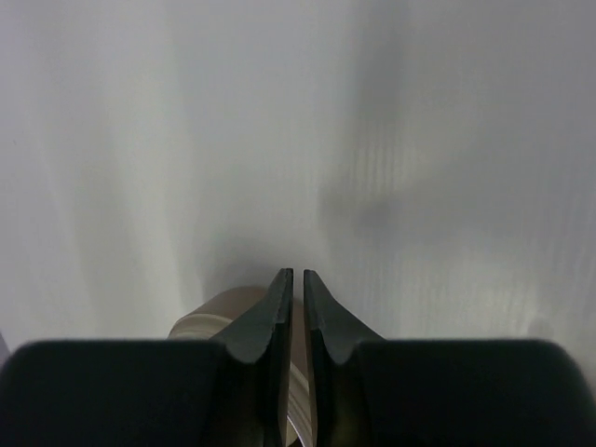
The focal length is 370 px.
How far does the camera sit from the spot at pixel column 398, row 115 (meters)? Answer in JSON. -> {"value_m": 0.143}
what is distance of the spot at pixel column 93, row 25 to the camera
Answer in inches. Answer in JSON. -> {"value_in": 8.3}
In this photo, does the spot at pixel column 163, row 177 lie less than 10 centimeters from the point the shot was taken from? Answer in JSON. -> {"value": false}
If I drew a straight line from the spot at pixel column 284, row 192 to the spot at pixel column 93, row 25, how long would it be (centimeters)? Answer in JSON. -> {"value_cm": 15.4}
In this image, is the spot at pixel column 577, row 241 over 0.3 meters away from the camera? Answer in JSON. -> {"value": false}
